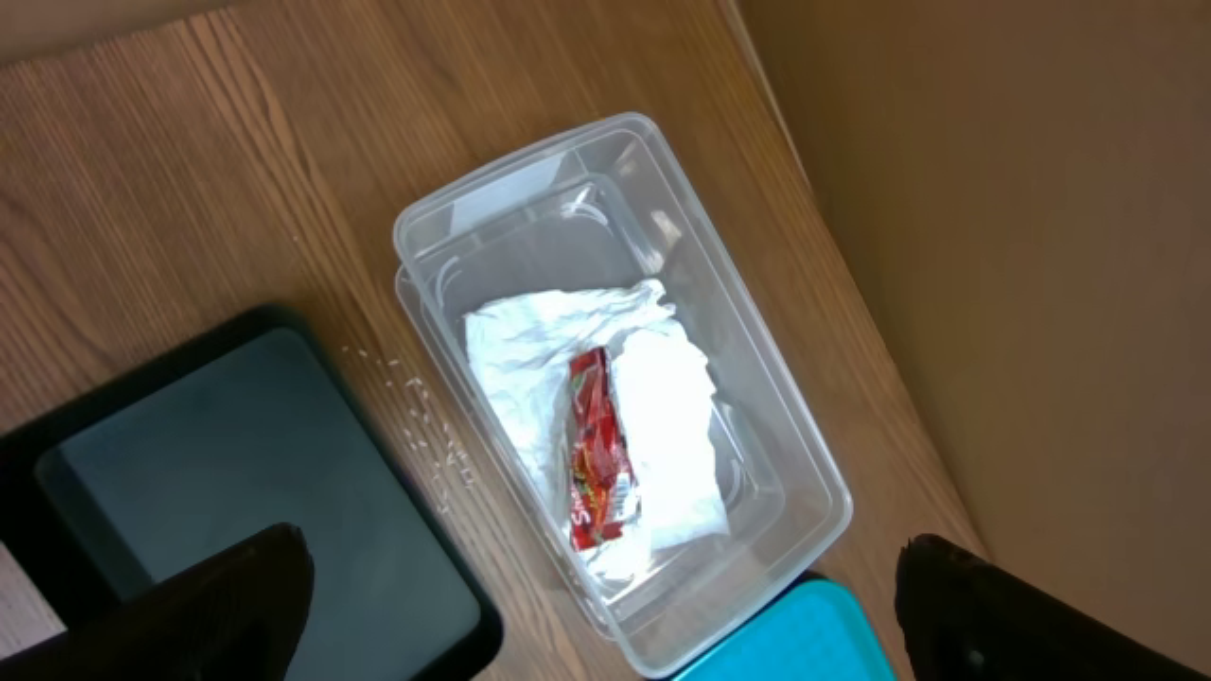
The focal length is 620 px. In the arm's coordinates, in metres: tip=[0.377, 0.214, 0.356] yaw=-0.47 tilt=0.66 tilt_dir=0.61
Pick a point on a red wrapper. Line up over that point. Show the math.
Red wrapper: pixel (602, 475)
Where the gripper would land: (426, 445)
Offset right in the picture ≈ 0.111 m
Offset up in the picture ≈ -0.018 m
Picture right, in the arm's axes = (cos(yaw), sin(yaw)) = (cos(-0.47), sin(-0.47)) = (0.892, -0.453)
Picture up, in the arm's axes = (-sin(yaw), cos(yaw)) = (0.453, 0.892)
Move = offset right × picture right + offset up × picture up = 0.111 × (0.892, -0.453) + (-0.018) × (0.453, 0.892) = (0.091, -0.066) m
Goal = tip + move = (0.377, 0.214) + (0.091, -0.066) = (0.468, 0.148) m
Length of the move = √(0.091² + (-0.066)²) = 0.112 m
Already lined up (within 0.02 m)? 0.112 ≥ 0.02, so no
